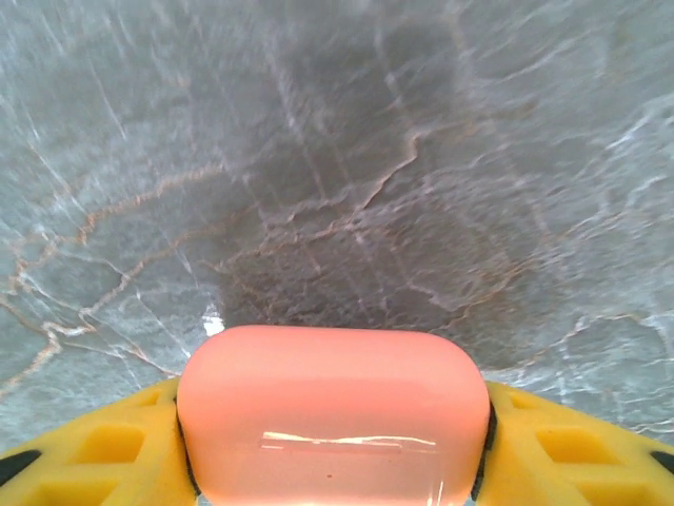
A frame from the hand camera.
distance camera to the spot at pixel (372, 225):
3.6 inches.
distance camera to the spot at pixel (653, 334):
3.8 inches.
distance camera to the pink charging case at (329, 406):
2.7 inches.
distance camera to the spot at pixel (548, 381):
4.1 inches.
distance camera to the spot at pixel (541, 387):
4.1 inches.
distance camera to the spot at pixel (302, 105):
3.3 inches.
